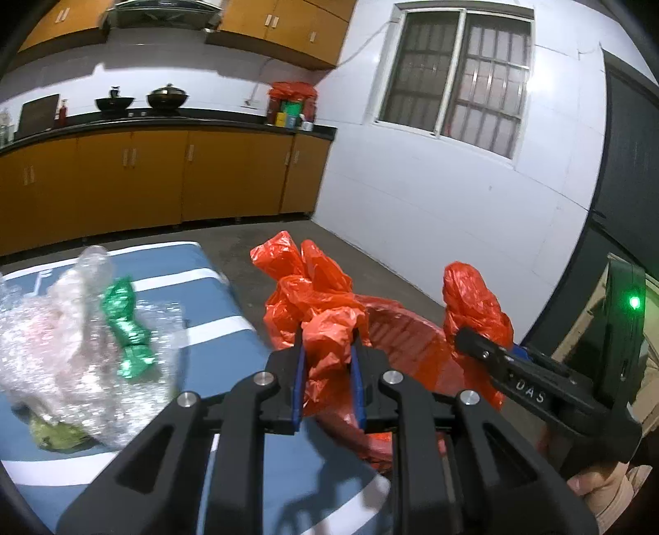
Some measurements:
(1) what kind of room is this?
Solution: It looks like a kitchen, with wooden cabinets and a dark countertop along the back.
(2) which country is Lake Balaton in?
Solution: Lake Balaton is in Hungary.
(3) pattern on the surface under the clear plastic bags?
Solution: blue with white stripes
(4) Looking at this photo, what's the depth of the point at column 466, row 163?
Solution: 119 cm
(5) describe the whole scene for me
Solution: A black gripper is reaching over a striped surface toward a red basket with crumpled red plastic bags. Clear plastic with a shiny green wrapper sits to the left, and a second black device with a green light is on the right. Behind are wooden kitchen cabinets, a dark counter with pots, and a barred window in a white wall.
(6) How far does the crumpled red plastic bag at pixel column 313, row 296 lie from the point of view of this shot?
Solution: 12 cm
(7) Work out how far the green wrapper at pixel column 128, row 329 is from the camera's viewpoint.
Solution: 18 cm
